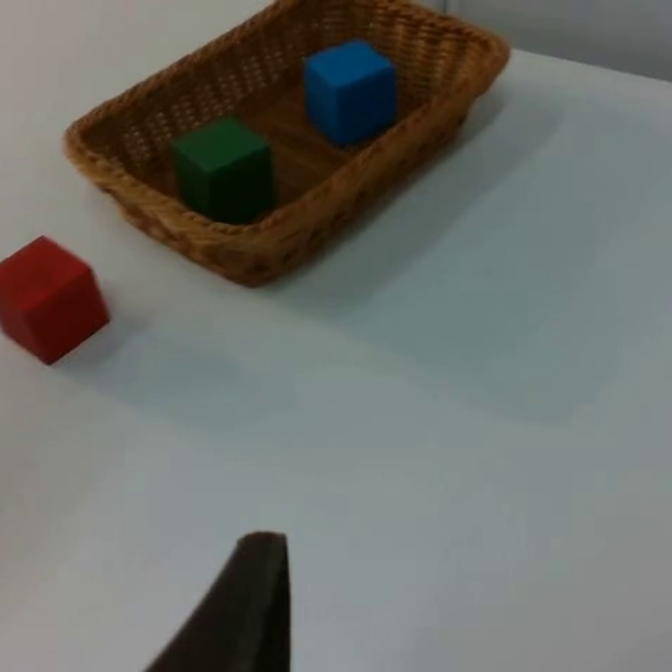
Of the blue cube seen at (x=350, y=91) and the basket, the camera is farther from the blue cube.
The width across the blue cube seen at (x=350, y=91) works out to 0.069 meters.
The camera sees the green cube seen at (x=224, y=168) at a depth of 0.548 meters.
